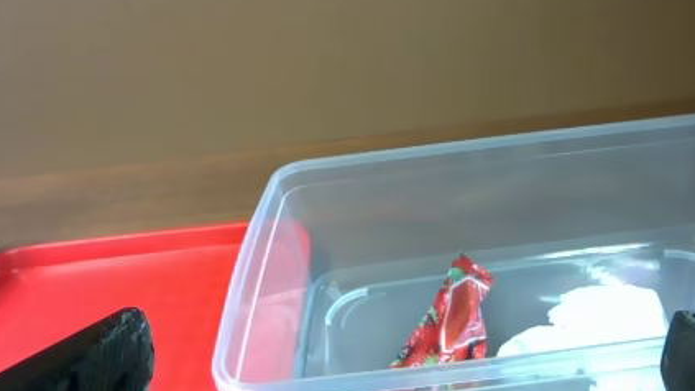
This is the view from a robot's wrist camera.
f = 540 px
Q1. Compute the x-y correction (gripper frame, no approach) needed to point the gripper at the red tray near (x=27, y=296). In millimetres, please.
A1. 296 millimetres left / 209 millimetres down

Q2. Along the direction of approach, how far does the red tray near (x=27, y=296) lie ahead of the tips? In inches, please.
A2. approximately 9.7 inches

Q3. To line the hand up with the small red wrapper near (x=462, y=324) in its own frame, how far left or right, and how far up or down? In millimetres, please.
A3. 32 millimetres right / 161 millimetres down

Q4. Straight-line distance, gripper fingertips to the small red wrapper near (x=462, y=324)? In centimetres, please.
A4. approximately 23.7 centimetres

